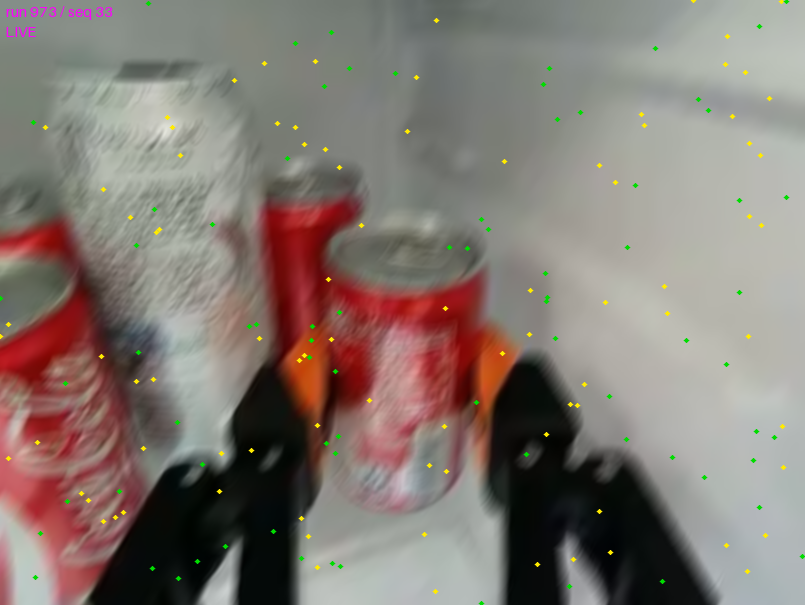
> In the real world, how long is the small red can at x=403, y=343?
4.3 in
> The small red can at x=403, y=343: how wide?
2.0 in
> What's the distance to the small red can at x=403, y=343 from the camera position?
5.8 in
